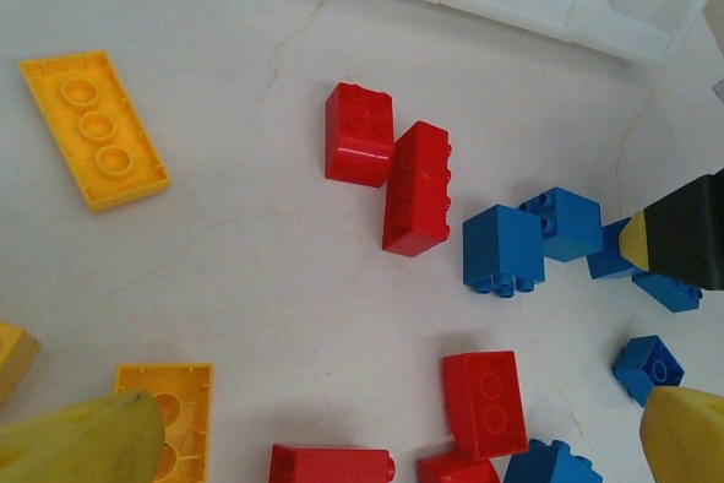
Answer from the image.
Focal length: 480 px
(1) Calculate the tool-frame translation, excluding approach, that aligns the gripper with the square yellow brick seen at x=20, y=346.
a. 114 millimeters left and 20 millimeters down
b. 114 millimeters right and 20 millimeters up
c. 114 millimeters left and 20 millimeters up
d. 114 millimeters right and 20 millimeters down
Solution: a.
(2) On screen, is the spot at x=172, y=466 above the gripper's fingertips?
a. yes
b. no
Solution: b.
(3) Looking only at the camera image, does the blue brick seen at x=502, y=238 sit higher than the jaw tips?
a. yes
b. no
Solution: a.
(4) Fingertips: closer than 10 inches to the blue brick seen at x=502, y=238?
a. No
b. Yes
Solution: b.
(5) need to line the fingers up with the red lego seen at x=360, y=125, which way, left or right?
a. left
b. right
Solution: a.
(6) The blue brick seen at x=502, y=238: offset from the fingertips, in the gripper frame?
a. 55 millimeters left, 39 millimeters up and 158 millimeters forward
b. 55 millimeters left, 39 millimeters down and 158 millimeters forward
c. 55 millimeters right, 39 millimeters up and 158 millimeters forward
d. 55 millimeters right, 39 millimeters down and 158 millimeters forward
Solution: d.
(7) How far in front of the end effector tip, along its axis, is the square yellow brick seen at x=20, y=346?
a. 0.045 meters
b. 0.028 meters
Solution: a.
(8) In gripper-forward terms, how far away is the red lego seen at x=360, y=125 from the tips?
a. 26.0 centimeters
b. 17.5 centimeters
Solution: b.
